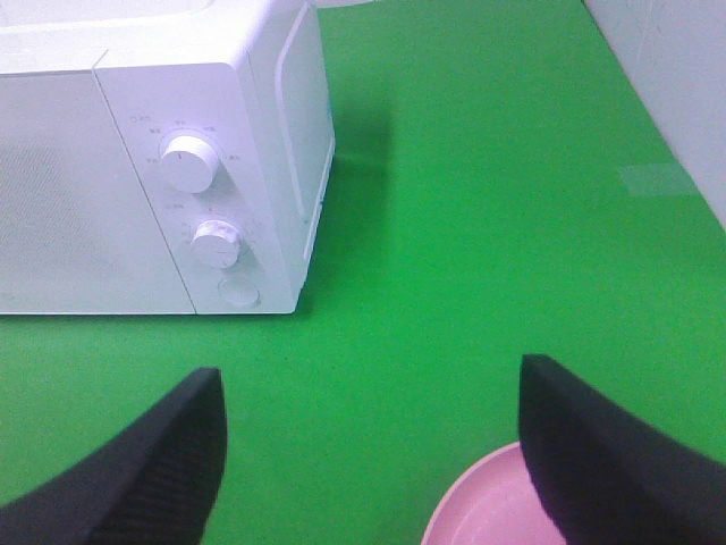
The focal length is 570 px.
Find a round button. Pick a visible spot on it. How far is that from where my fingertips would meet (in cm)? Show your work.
Where the fingertips would meet: pixel (365, 399), depth ≈ 12.0 cm
Round button: pixel (190, 161), depth ≈ 38.1 cm
Ahead = object depth − fingertip depth = 38.1 − 12.0 = 26.1 cm
Right of the fingertips ≈ -11.7 cm
Down from the fingertips ≈ -9.1 cm
Total distance = √(ahead² + right² + down²) = √(26.1² + (-11.7)² + (-9.1)²) = 30.0 cm
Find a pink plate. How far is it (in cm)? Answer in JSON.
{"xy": [490, 508], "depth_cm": 38.0}
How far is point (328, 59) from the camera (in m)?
0.931
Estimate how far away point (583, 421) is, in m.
0.091
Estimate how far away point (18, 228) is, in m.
0.455
